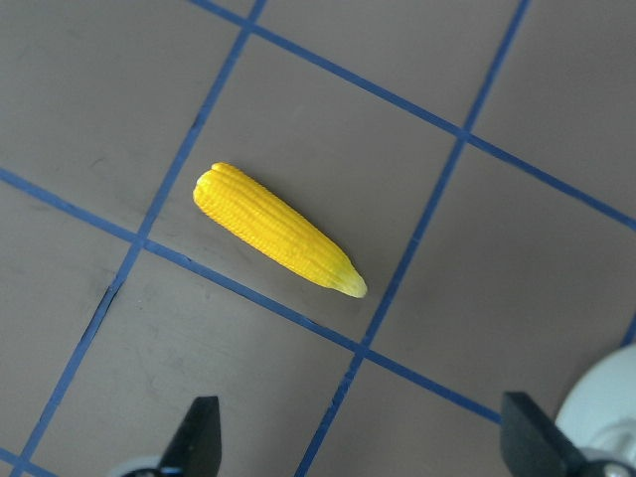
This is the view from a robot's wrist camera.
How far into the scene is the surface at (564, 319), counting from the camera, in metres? 0.467 metres
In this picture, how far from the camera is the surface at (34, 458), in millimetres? 434 millimetres
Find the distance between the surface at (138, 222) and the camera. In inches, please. 17.6 inches
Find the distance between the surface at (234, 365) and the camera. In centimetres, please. 44.7 centimetres
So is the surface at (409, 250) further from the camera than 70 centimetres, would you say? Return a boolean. False
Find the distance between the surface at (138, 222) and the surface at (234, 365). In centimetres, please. 16.7 centimetres
